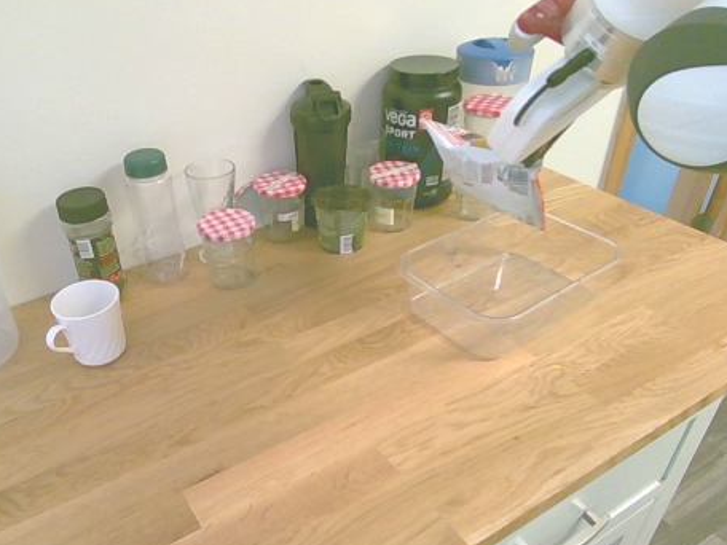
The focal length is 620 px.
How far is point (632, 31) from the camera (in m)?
0.44
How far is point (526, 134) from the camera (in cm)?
50.7
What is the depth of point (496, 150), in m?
0.54
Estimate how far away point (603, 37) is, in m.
0.46
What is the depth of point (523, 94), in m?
0.49
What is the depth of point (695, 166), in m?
0.38
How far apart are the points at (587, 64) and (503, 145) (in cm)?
8.4
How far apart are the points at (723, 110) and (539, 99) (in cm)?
15.3
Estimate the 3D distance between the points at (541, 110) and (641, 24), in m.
0.08
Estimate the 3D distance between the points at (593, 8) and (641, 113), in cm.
12.8
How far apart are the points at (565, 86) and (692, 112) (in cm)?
15.3
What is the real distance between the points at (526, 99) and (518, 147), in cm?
4.1
